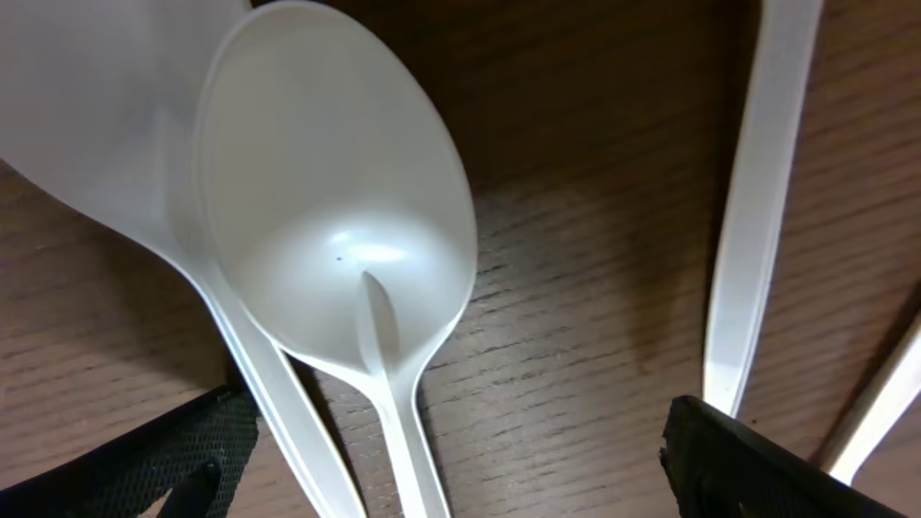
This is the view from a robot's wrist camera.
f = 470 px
Lateral offset, tool tip to the white spoon seen at 337,194? (Unit: mm) Return JSON. Positive means left.
Answer: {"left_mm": 18}
In the left-right direction, how far is the white handle seen at 890,393 from the fingers? (Unit: mm) Return JSON. Use signs: + is left.
Answer: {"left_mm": -108}
In the wrist-mounted camera's picture, how far above or below the tool's aim does the white spoon seen at 337,194 appear? (Unit: mm) Return JSON. Count down as positive.
Answer: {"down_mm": -50}
what's the forward distance to the white handle seen at 890,393 from the fingertips along the tool axis
(Unit: mm) Return JSON.
Answer: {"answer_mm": 20}
